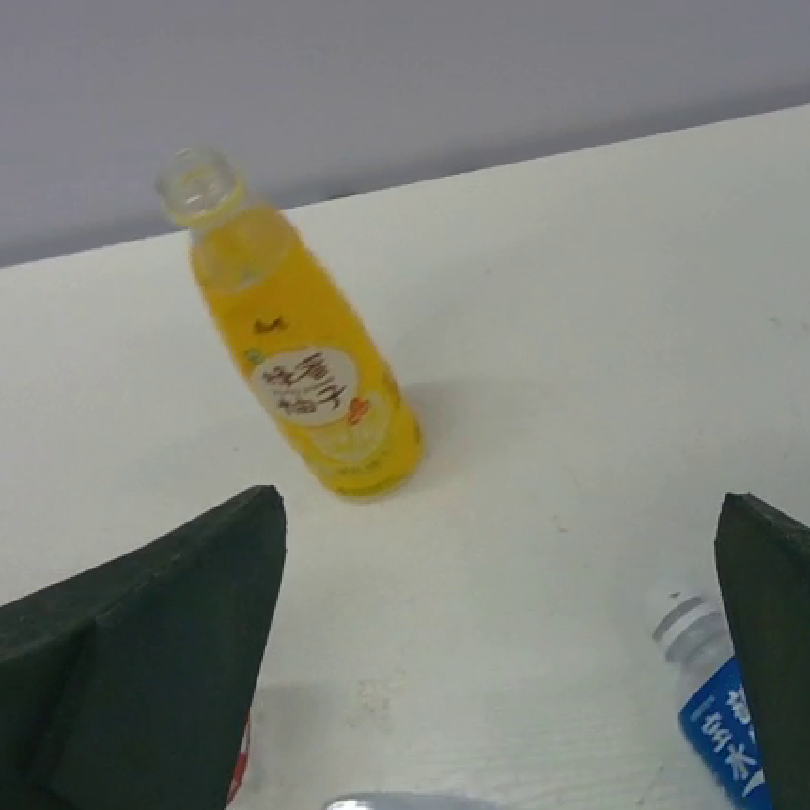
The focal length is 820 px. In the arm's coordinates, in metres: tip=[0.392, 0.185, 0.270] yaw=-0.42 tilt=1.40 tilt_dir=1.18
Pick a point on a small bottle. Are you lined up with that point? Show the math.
Small bottle: pixel (295, 339)
Where the gripper would land if it went straight down: (618, 732)
Offset right in the picture ≈ -0.117 m
Offset up in the picture ≈ 0.142 m
Picture right, in the arm's axes = (cos(yaw), sin(yaw)) = (cos(-0.42), sin(-0.42)) = (0.913, -0.408)
Picture up, in the arm's axes = (-sin(yaw), cos(yaw)) = (0.408, 0.913)
Move = offset right * picture right + offset up * picture up = -0.117 * (0.913, -0.408) + 0.142 * (0.408, 0.913) = (-0.049, 0.177) m
Target = tip + move = (0.392, 0.185) + (-0.049, 0.177) = (0.343, 0.362) m
Length of the move = sqrt((-0.049)^2 + 0.177^2) = 0.184 m
Lined up (within 0.02 m)? 0.184 >= 0.02, so no
